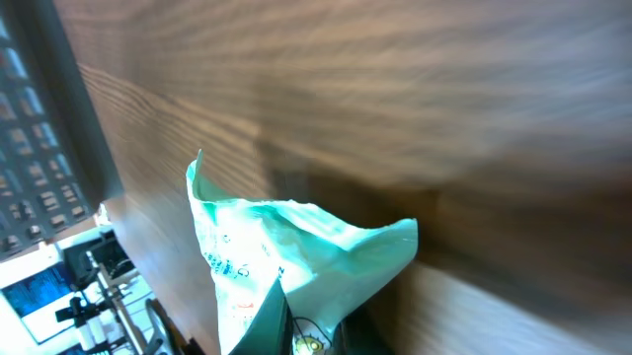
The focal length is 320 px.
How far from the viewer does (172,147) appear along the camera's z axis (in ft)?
0.670

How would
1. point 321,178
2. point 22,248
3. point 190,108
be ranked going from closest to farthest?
point 321,178 < point 190,108 < point 22,248

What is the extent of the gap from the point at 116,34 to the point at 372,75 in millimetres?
202

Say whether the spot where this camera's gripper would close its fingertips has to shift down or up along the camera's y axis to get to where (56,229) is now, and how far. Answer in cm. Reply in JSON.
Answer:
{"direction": "down", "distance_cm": 3.0}

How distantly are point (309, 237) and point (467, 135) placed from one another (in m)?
0.049

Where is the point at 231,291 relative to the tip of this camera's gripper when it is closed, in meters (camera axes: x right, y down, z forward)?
(-0.030, 0.008, 0.023)

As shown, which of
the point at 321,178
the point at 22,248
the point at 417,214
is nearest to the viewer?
the point at 417,214

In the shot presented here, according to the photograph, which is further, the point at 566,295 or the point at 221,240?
the point at 221,240

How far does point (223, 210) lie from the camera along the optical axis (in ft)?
0.359

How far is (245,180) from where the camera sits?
0.486 feet

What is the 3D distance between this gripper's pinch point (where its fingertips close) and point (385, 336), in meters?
0.039

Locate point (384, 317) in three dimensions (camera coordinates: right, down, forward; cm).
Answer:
(2.5, 4.9, 11.1)

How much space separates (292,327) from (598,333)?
0.064 meters

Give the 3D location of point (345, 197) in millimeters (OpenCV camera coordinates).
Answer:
(10, 7, 104)

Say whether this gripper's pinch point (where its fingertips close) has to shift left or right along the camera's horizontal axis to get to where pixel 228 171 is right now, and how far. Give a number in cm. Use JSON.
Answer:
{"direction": "left", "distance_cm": 4.1}

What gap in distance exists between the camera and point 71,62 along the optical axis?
13.40 inches

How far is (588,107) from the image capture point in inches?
2.08

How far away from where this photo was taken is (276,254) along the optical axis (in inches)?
3.54

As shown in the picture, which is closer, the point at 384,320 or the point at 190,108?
the point at 384,320

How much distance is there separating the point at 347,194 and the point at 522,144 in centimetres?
5.2

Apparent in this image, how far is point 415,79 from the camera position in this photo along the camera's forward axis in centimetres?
7.3

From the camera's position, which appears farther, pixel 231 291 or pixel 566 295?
pixel 231 291

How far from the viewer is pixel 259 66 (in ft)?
0.366

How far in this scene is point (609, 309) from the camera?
0.061m

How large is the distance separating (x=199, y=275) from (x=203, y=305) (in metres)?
0.043

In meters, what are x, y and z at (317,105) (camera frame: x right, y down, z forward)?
(0.001, -0.022, 0.098)

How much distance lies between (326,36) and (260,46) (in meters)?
0.031
